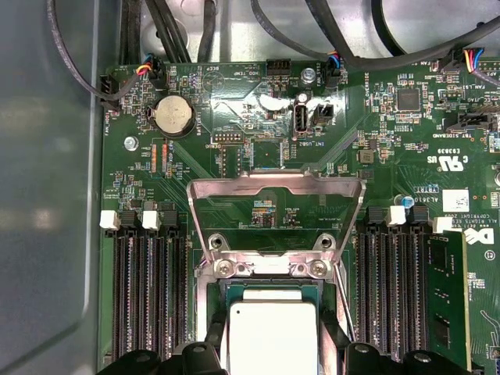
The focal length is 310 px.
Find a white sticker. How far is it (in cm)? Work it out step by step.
Pixel: (455, 199)
Edge pixels: (442, 200), (468, 200)
Size in pixels = 468 - 442 = 26 px
Actual size ≈ 1.3 cm
Depth = focal length × actual size / size in pixels = 310 × 1.3 / 26 = 15.5 cm
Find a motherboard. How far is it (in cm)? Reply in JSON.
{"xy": [271, 158], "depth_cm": 16.2}
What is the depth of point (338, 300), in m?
0.16
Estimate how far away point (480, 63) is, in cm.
16.0
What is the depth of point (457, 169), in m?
0.16
